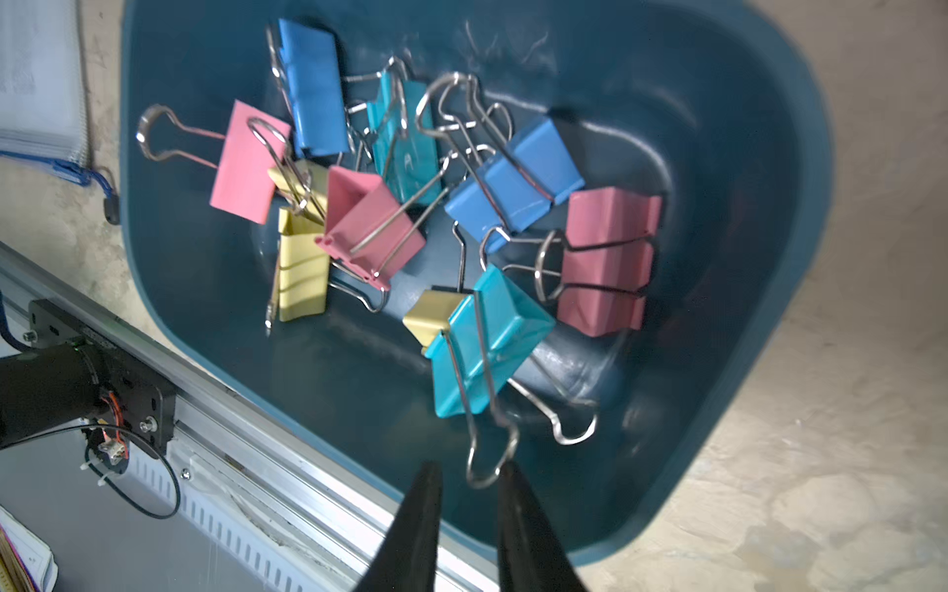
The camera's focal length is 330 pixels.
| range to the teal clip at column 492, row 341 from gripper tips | 0.05 meters |
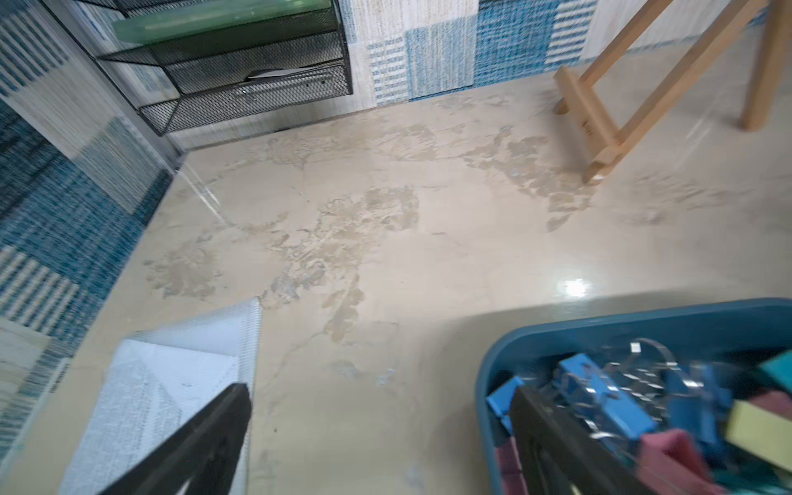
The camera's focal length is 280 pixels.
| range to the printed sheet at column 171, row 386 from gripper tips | 0.28 meters |
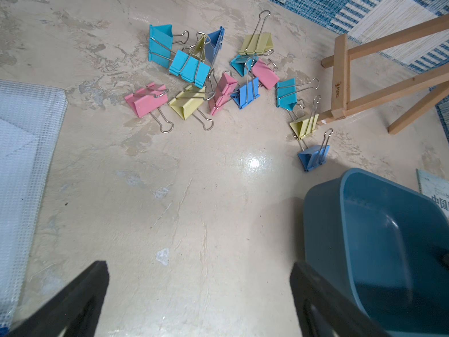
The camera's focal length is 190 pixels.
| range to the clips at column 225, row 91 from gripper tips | 0.22 meters |
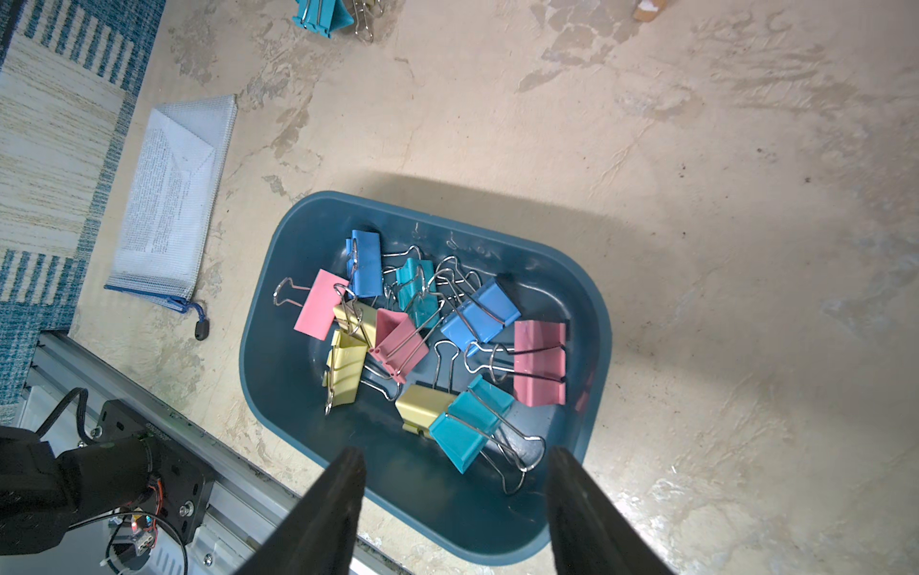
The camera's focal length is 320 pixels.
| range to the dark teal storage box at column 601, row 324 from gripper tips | 0.11 meters |
